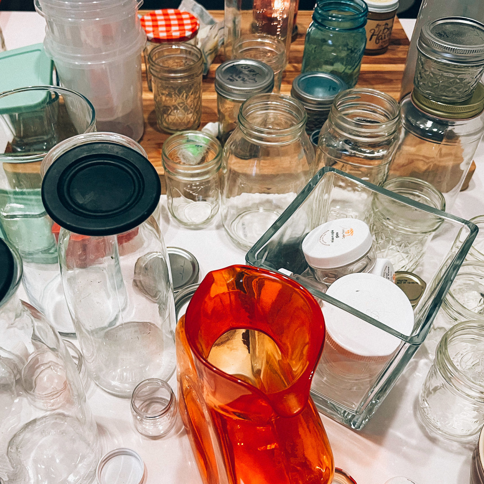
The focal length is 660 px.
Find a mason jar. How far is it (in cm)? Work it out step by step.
Location: (264, 165)
Opposite edges: (240, 246), (284, 96)
Apparent size = sqrt((284 - 240)^2 + (246 - 96)^2) = 156 px
Actual size: about 16.7 cm
Distance from the camera = focal length * actual size / apparent size = 660 * 16.7 / 156 = 70.7 cm
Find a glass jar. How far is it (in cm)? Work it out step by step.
Location: (112, 261)
Opposite edges: (90, 144), (130, 396)
Apparent size = sqrt((130 - 90)^2 + (396 - 144)^2) = 255 px
Actual size: about 21.2 cm
Distance from the camera = focal length * actual size / apparent size = 660 * 21.2 / 255 = 54.9 cm
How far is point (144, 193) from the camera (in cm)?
44.6
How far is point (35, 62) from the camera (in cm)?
73.9
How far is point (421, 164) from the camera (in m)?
0.742
